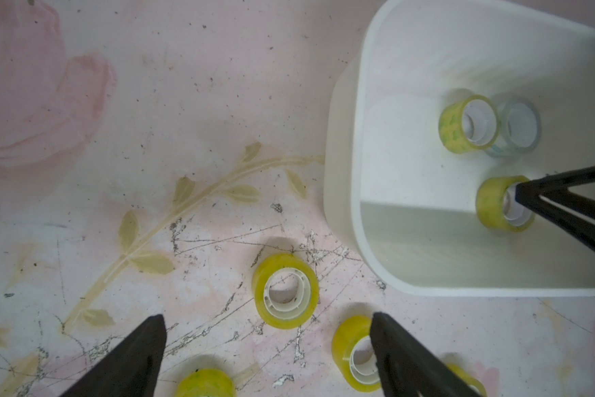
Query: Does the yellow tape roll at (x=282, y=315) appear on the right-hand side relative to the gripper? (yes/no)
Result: yes
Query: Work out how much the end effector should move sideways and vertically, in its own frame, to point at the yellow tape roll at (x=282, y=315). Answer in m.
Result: right by 0.010, down by 0.059
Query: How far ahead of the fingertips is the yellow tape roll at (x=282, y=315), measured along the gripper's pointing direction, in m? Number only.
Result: 0.051
